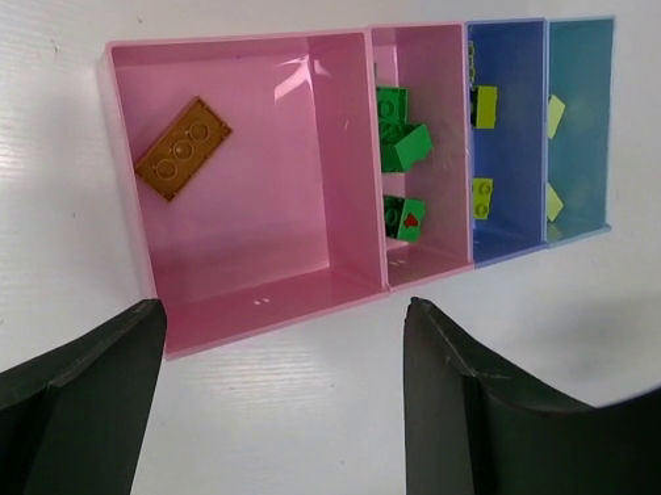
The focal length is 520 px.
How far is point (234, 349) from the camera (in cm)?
38.2
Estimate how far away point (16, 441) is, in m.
0.077
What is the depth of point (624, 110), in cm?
51.5
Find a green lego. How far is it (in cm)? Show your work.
Location: (402, 212)
Opposite edges: (400, 239), (405, 198)
Apparent size = sqrt((405 - 400)^2 + (239 - 198)^2) = 41 px
Actual size ≈ 3.1 cm
Depth = focal length * actual size / apparent size = 520 * 3.1 / 41 = 39.3 cm
